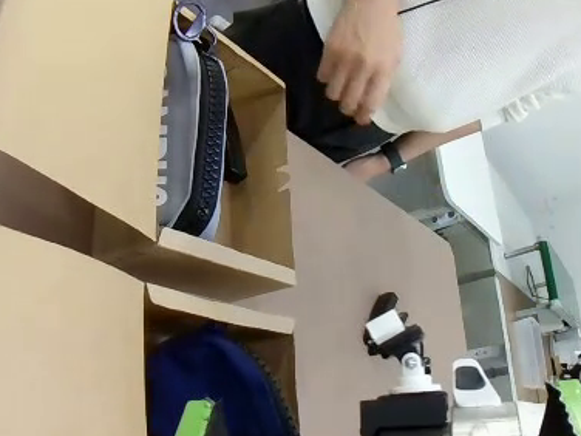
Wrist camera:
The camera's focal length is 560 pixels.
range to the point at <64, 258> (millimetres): 315
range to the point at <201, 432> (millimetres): 117
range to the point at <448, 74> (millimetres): 808
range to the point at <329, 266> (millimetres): 786
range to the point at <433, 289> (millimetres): 1102
